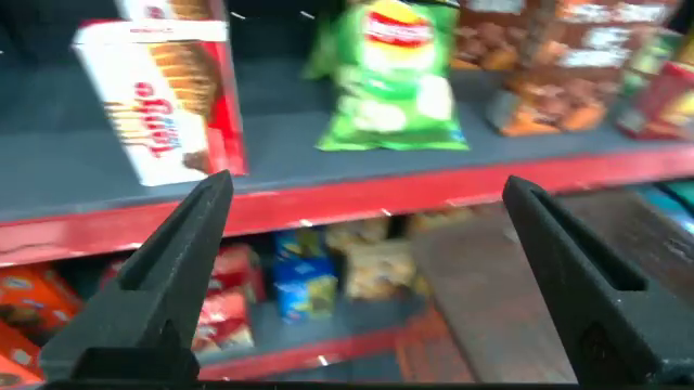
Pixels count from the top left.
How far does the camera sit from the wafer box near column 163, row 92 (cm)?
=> 28.1 centimetres
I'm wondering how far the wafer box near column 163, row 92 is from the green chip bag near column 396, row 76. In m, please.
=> 0.227 metres
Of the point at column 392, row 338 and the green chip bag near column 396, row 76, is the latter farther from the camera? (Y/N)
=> N
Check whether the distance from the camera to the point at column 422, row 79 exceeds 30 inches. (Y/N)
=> N
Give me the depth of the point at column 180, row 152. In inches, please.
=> 12.8 inches
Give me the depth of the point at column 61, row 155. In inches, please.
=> 14.5 inches
